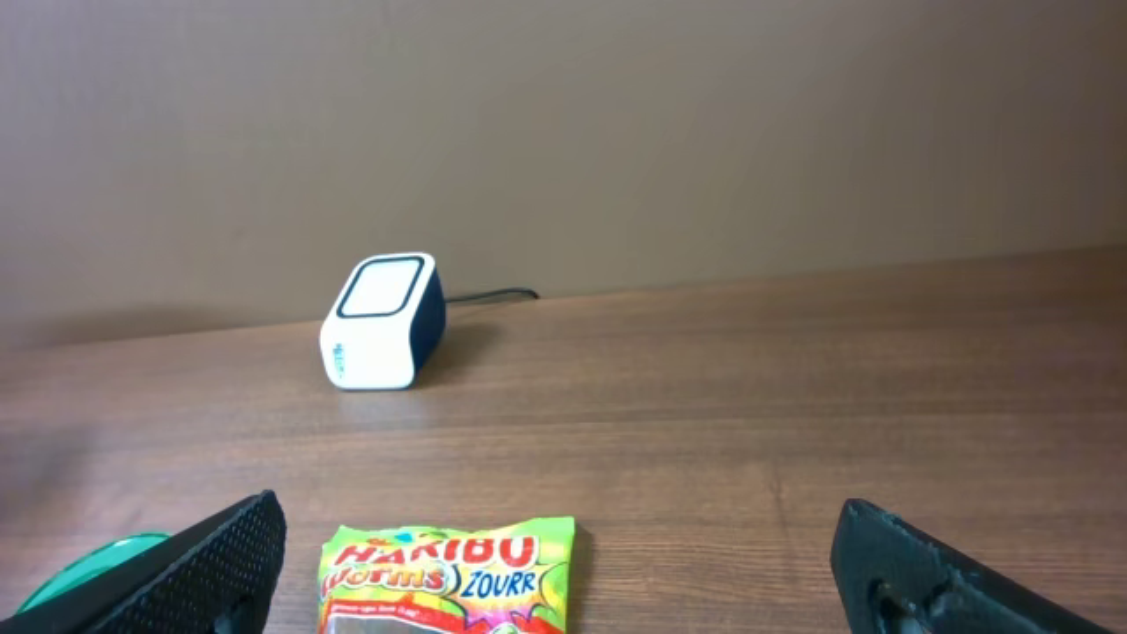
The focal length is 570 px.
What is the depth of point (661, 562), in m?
0.307
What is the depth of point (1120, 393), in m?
0.371
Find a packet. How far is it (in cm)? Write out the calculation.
Position in the image: (412, 578)
Edge pixels: (319, 575), (567, 575)
Apparent size = 567 − 319 = 248 px
Actual size ≈ 12.6 cm
Depth = focal length × actual size / apparent size = 570 × 12.6 / 248 = 29.0 cm
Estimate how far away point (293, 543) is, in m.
0.361
